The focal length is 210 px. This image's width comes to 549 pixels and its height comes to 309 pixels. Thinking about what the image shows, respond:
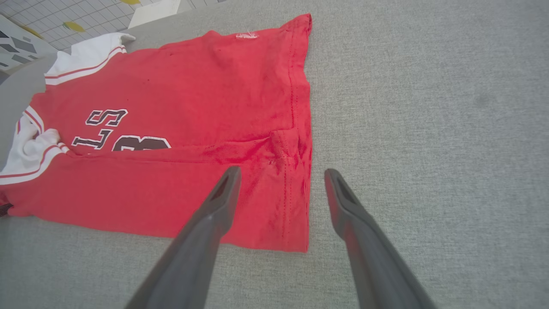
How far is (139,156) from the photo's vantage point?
0.737 ft

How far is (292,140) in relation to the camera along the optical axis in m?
0.178

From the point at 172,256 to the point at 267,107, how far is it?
0.526ft

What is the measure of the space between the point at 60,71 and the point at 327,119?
429 millimetres

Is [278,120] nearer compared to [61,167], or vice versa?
[278,120]

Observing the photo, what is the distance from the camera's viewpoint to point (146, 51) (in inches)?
11.48

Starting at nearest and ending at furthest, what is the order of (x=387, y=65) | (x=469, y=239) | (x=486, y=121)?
(x=469, y=239) → (x=486, y=121) → (x=387, y=65)

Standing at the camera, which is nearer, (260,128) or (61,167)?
(260,128)

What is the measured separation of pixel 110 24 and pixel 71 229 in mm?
1029

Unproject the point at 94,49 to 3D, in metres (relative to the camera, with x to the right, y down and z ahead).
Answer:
(-0.288, -0.166, 0.324)

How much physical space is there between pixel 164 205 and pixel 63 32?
126.5cm

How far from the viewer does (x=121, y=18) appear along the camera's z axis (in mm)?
848

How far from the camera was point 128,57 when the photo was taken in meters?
0.300

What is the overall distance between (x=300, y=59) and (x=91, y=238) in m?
0.288

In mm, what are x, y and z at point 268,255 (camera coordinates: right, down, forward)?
(-6, 82, 168)

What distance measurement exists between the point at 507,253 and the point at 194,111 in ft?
0.927

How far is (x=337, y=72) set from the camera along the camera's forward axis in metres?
0.206

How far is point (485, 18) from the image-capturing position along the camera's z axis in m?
0.194

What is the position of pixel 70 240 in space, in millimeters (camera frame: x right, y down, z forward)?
(-227, 96, 223)

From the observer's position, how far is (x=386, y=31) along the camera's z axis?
21.3 cm

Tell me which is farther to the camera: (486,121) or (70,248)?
(70,248)

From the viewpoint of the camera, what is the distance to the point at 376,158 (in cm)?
17.0

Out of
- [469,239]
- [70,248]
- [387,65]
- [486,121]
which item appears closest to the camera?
[469,239]
